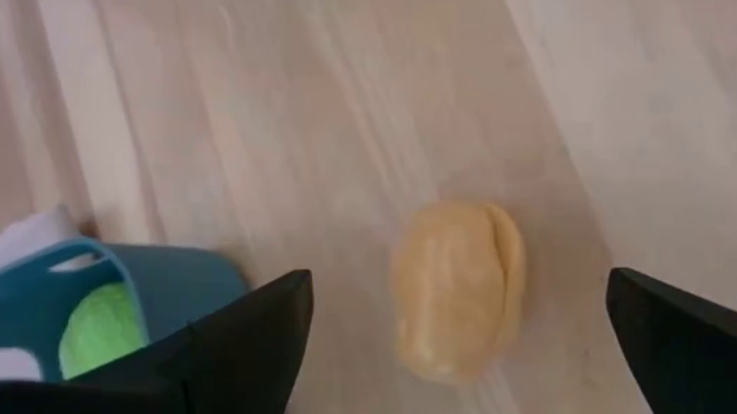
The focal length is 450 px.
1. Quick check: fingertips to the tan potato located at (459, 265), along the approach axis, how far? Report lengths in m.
0.020
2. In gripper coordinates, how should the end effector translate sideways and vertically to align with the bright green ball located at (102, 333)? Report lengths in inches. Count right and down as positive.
[-5.2, 2.0]
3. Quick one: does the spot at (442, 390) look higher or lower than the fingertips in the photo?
Lower.
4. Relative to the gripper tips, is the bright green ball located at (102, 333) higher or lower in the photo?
Lower.
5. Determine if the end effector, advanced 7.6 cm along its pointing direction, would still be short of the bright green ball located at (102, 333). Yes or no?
No.
